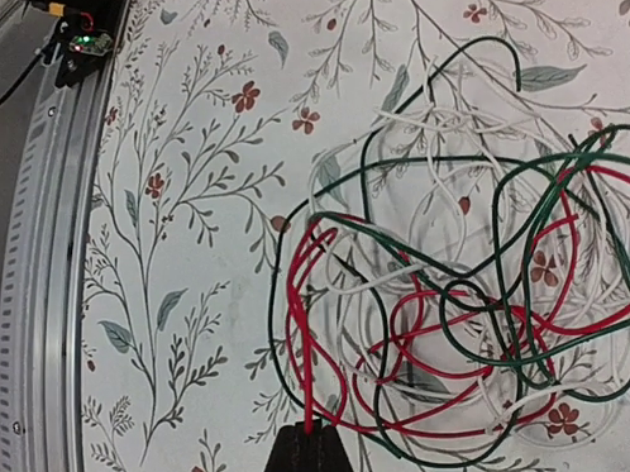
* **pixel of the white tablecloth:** (187,173)
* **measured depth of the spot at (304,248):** 194 millimetres
